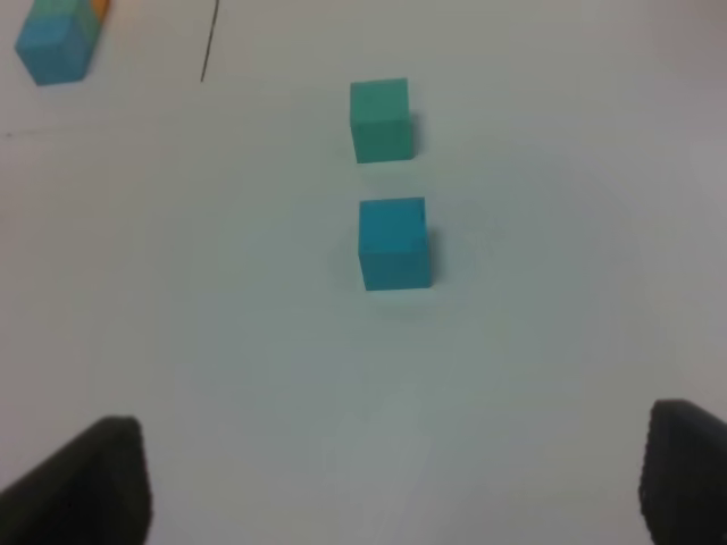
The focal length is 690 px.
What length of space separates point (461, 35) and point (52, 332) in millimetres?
366

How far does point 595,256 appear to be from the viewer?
1.345ft

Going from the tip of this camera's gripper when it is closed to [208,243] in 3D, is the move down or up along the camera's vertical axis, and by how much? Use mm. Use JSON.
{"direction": "up", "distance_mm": 49}

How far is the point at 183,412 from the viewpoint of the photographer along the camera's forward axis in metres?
0.361

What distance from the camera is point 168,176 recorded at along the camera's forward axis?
1.532 feet

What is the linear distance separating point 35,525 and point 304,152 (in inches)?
16.12

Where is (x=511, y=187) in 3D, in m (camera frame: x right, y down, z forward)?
(0.094, -0.055, 0.446)

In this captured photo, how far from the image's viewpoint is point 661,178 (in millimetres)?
442

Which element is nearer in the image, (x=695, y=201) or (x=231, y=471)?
(x=231, y=471)

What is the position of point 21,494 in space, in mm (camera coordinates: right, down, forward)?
(-45, 29, 91)

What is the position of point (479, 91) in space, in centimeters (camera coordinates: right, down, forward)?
(8.2, -13.2, 50.3)

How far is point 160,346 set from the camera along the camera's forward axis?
0.386m

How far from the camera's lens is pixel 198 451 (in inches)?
13.72

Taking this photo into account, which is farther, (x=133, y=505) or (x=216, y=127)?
(x=216, y=127)

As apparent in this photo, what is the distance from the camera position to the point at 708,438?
10.0 centimetres

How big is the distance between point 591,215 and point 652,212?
0.037 meters

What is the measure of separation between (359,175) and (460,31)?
16.9cm

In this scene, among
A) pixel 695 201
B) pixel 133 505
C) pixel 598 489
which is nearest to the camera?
pixel 133 505

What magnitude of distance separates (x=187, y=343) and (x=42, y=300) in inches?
3.68

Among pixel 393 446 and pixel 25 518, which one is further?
pixel 393 446

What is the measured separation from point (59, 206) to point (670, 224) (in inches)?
15.06

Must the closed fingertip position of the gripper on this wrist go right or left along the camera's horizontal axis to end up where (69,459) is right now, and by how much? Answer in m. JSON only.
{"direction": "left", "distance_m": 0.045}

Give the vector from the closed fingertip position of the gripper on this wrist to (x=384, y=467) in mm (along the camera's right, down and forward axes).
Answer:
(7, 66, 221)

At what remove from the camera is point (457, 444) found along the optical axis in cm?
34.7

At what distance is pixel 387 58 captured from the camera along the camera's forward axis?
0.533m

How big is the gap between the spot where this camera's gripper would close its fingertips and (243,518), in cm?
23.2

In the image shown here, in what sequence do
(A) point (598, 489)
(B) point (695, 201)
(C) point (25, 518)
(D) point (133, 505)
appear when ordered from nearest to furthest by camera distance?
(C) point (25, 518) < (D) point (133, 505) < (A) point (598, 489) < (B) point (695, 201)
